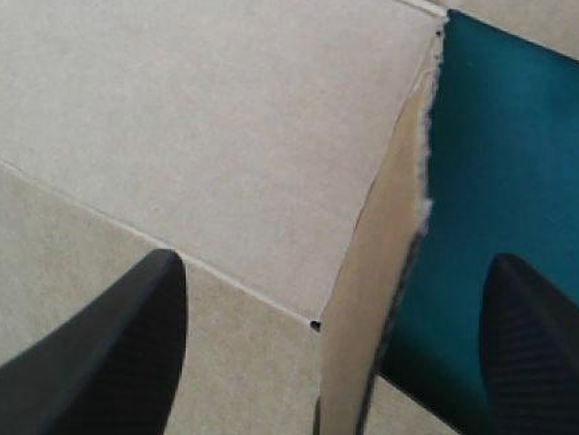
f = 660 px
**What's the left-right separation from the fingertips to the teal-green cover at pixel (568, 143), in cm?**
Right by 5.8 cm.

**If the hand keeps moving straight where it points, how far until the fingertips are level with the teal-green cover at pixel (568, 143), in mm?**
Roughly 48 mm.

